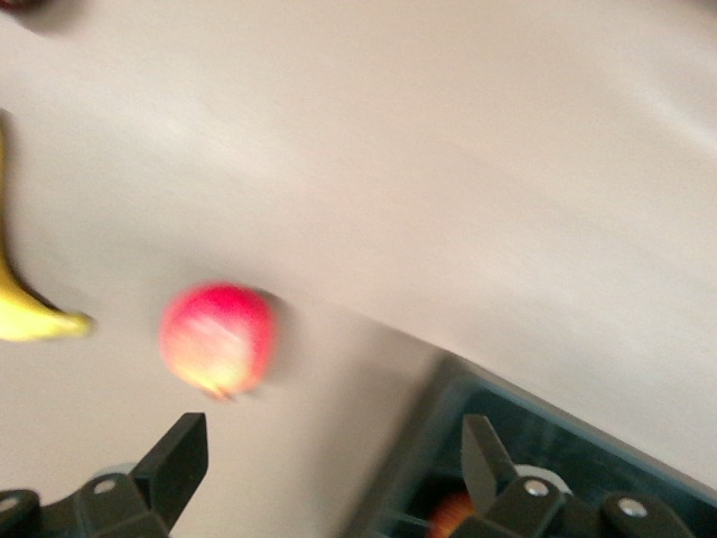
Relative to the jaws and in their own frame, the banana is 0.254 m to the left, 0.010 m up and 0.177 m forward.
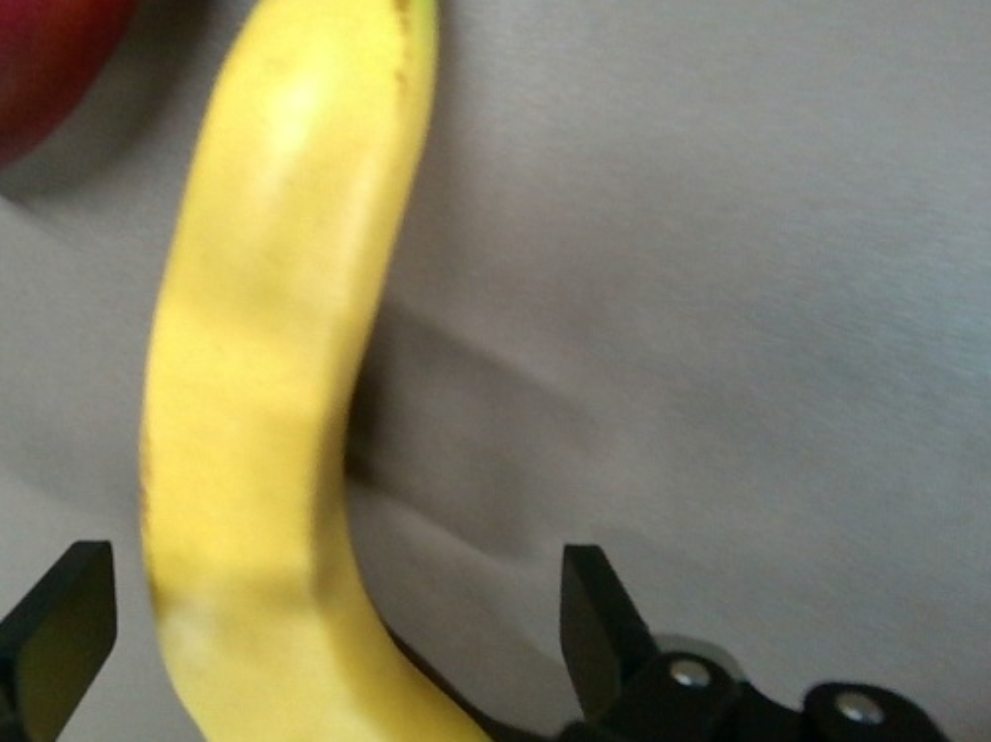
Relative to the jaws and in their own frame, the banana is 0.007 m to the left, 0.004 m down and 0.026 m back.
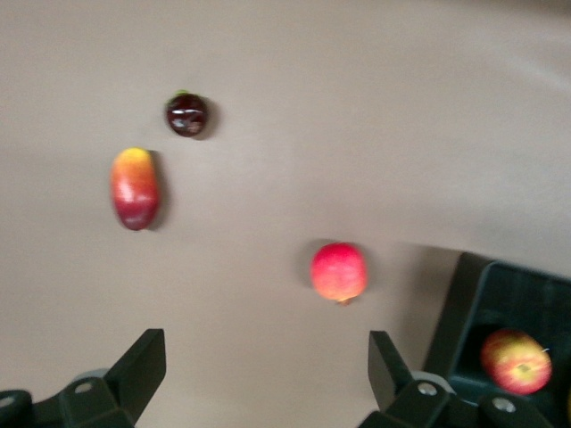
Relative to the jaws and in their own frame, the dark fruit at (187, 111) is 0.127 m to the left, 0.180 m up and 0.321 m forward.
